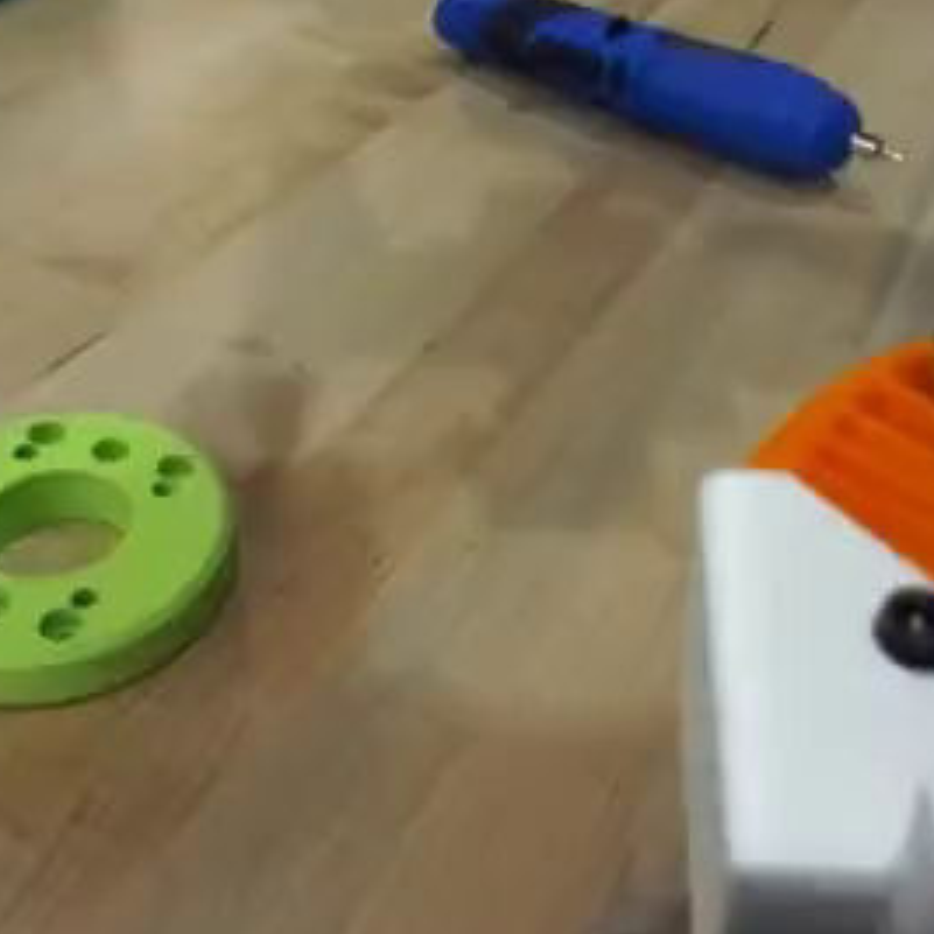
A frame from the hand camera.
Need to know how long the screwdriver at [690, 89] is before moving on. (in mm)
228

Determine whether the screwdriver at [690, 89] is wider than 85 mm.
no

